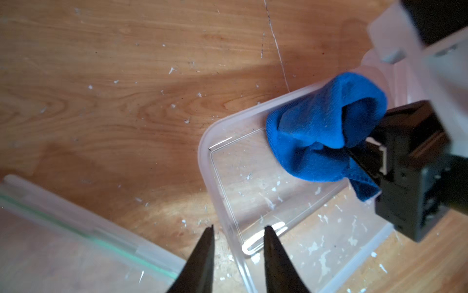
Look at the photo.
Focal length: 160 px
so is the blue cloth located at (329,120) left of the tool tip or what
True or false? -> false
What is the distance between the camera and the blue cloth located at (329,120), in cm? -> 12.2 cm
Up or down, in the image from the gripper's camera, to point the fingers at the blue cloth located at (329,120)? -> up
